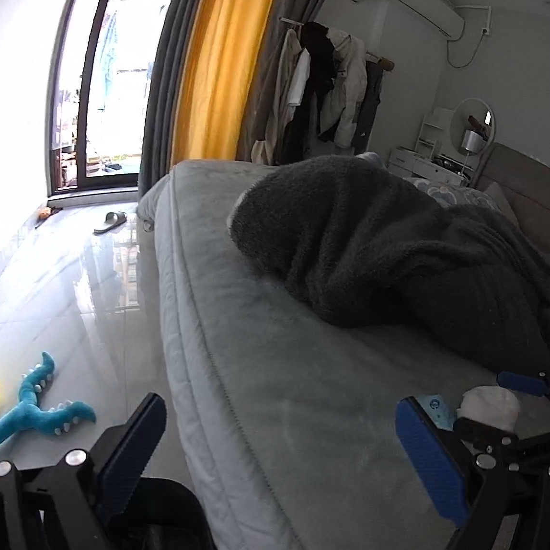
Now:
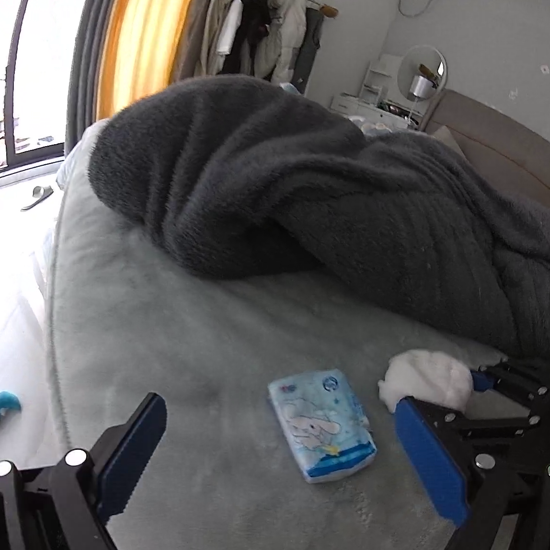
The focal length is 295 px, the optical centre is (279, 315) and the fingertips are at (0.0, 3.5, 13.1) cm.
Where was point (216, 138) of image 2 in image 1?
[353, 215]
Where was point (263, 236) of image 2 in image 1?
[381, 296]
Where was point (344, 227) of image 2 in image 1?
[442, 295]
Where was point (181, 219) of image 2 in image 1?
[332, 279]
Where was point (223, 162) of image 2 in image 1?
[364, 239]
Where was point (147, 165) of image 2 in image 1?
[297, 229]
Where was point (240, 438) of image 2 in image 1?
[382, 438]
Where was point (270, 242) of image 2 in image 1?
[384, 301]
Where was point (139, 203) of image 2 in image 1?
[283, 258]
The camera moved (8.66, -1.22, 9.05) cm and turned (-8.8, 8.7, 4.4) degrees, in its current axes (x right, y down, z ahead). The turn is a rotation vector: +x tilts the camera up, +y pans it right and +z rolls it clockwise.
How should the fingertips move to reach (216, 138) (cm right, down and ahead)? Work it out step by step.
Match in image 1: (353, 215)
Lens distortion: too large to triangulate
Estimated depth ≈ 22.8 cm
Right of the camera ≈ -5.7 cm
Down from the camera ≈ -16.1 cm
From the fingertips = (right, down, depth) − fingertips = (-5.7, -16.1, 22.8) − (0.0, 3.5, 13.1) = (-5.7, -19.6, 9.7) cm
Would the fingertips close on that exact spot? no
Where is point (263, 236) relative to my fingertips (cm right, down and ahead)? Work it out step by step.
Match in image 1: (381, 296)
Lens distortion: too large to triangulate
Estimated depth ≈ 25.8 cm
Right of the camera ≈ -1.4 cm
Down from the camera ≈ -7.1 cm
From the fingertips = (right, down, depth) − fingertips = (-1.4, -7.1, 25.8) − (0.0, 3.5, 13.1) = (-1.4, -10.6, 12.7) cm
Would the fingertips close on that exact spot? no
